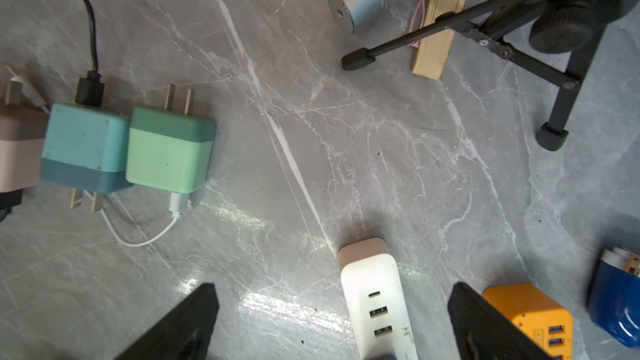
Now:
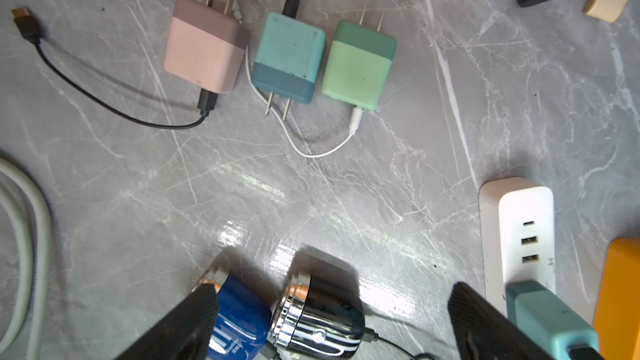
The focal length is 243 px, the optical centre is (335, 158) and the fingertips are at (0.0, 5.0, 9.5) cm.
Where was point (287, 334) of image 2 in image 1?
out of view
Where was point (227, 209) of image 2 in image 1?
[54, 308]
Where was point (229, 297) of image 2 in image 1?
out of view
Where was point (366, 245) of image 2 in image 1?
[223, 329]
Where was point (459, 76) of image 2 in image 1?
[296, 141]
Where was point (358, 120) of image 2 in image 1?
[176, 204]
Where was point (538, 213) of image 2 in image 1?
[383, 282]
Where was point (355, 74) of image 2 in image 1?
[157, 160]
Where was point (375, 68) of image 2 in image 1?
[180, 153]
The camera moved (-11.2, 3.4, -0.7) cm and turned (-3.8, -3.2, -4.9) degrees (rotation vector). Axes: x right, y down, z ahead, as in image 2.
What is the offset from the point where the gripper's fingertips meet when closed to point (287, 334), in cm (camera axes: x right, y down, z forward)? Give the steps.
In image 1: out of view, so can't triangulate
Depth by eye ~ 18.3 cm
Right of the camera ~ -3.6 cm
Down from the camera ~ 12.4 cm
Offset = (right, down, depth) - fingertips = (-3.6, 12.4, 18.3) - (0.0, 5.0, 9.5) = (-3.6, 7.4, 8.8) cm
Between the fingers? no
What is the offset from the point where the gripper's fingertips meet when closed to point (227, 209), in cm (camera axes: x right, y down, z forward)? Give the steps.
In image 1: (54, 308)
Lens distortion: small
With the camera's turn undone = (54, 308) rotated by (3.8, 3.2, 4.9) degrees = (82, 257)
Parallax in x = 82 - 227 = -145 px
Pixels from centre = 82 - 335 = -253 px
Depth = (focal length * move right - pixels from centre * move ahead) / parallax = (243 * (-11.2) - (-253) * (-0.7)) / (-145) = (-2721.6 - 177.1) / (-145) = -2898.7 / (-145) = 20.0 cm
Right of the camera ~ -8.9 cm
Down from the camera ~ 3.9 cm
Offset = (right, down, depth) - fingertips = (-8.9, 3.9, 20.0) - (0.0, 5.0, 9.5) = (-8.9, -1.1, 10.5) cm
Between the fingers? no
